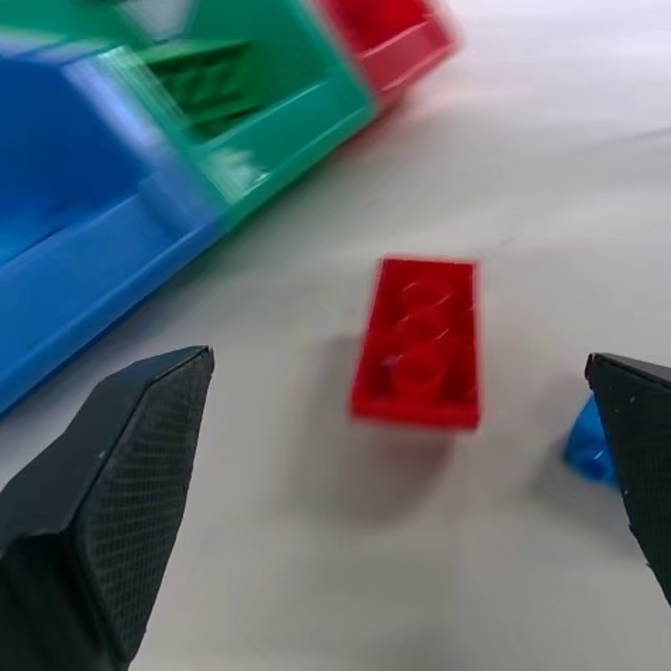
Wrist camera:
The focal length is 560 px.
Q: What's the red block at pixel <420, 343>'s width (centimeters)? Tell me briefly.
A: Probably around 3.0 centimetres.
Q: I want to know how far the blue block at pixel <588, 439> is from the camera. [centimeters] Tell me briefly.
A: Approximately 13.5 centimetres.
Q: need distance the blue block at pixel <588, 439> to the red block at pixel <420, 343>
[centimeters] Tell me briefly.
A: They're about 4.9 centimetres apart.
